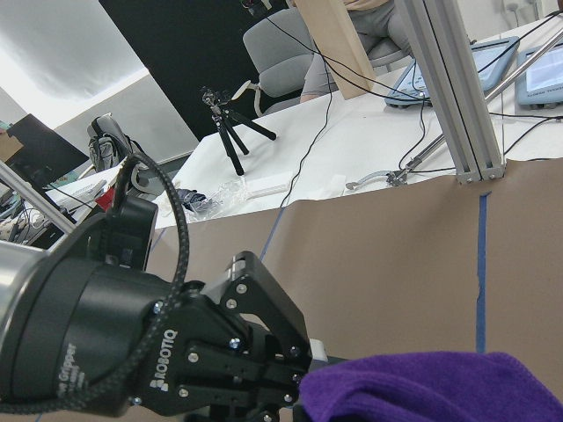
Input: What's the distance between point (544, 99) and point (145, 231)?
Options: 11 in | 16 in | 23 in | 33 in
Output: 33 in
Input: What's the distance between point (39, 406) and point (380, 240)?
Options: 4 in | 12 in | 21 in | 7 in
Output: 21 in
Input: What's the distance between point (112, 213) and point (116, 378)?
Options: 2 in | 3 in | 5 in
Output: 5 in
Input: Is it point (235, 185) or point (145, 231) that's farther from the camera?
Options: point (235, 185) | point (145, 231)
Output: point (235, 185)
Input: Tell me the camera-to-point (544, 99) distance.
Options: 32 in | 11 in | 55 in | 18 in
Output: 32 in
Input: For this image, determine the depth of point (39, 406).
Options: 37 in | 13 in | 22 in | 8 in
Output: 8 in
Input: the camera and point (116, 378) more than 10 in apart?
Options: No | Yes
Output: No
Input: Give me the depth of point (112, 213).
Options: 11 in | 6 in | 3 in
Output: 11 in
